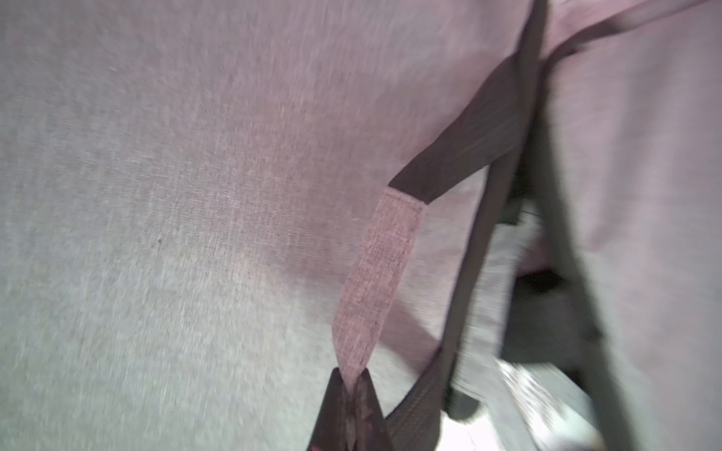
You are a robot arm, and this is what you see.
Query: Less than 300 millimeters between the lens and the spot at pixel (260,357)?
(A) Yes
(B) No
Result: A
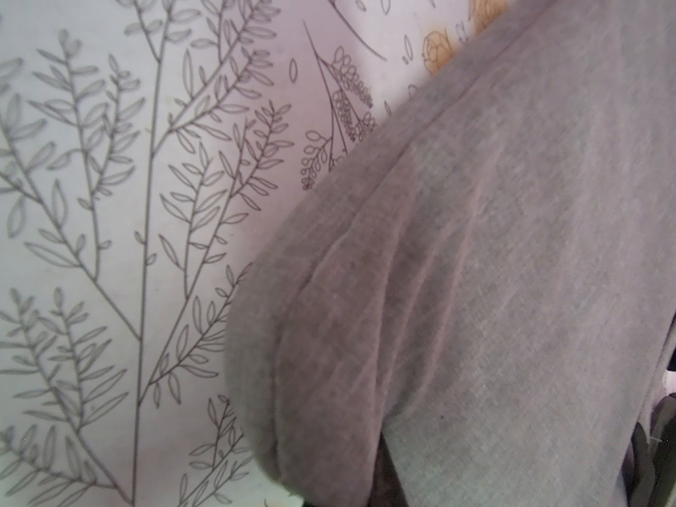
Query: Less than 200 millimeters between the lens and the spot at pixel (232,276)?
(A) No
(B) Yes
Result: B
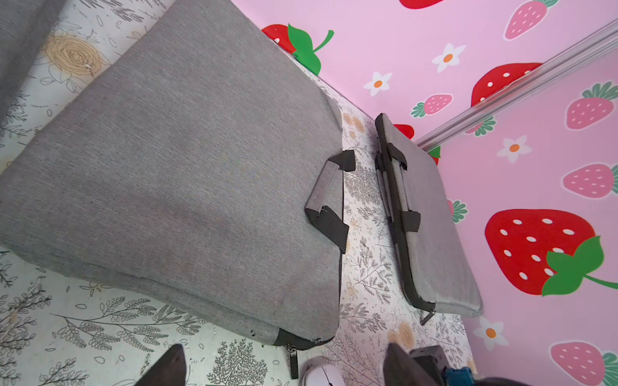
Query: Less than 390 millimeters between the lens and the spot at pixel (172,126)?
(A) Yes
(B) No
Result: A
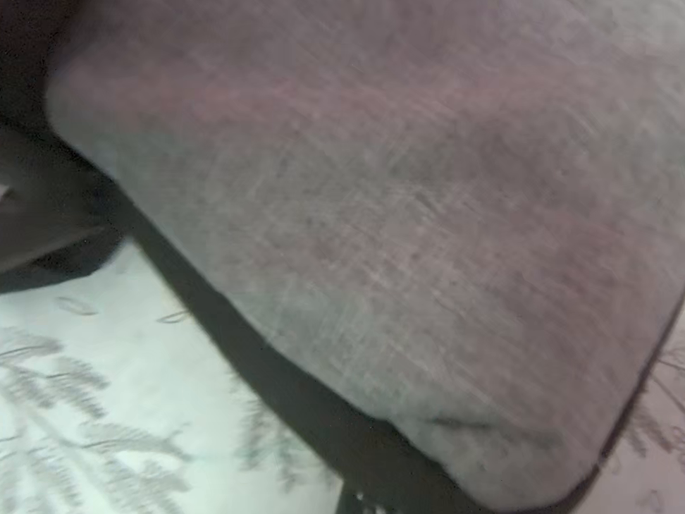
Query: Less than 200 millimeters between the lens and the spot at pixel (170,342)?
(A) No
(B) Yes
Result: B
